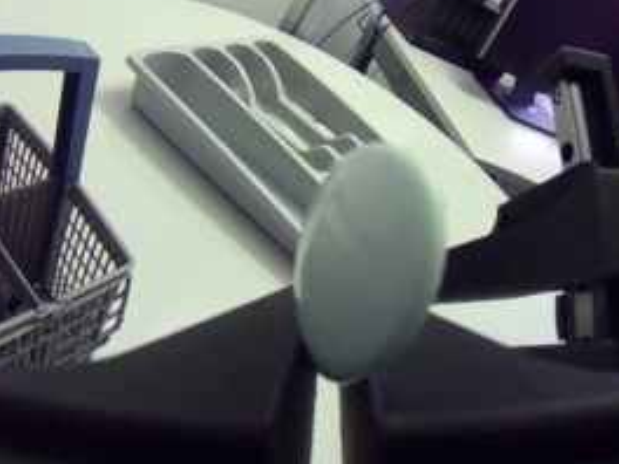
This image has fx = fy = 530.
The distance between the lens and the spot at (x=87, y=48) is 9.1 in.
From the viewpoint of this photo, the spot at (x=151, y=244) is 17.7 in away.
In the comparison between the spot at (x=66, y=172) and the grey drawer organizer at (x=256, y=125), the closer to the camera is the spot at (x=66, y=172).
